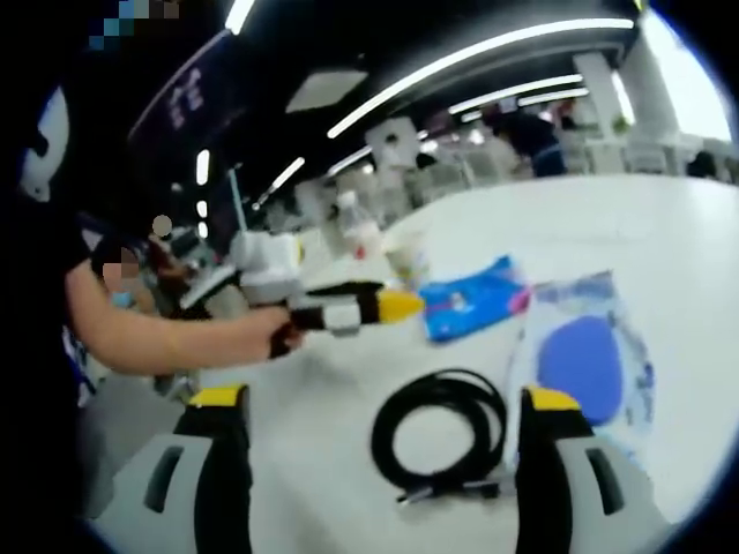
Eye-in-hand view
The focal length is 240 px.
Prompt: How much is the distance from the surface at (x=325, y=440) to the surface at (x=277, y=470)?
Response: 5.9 cm

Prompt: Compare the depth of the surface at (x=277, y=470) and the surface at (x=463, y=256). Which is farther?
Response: the surface at (x=463, y=256)

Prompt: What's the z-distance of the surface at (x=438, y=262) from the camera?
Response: 44.4 cm

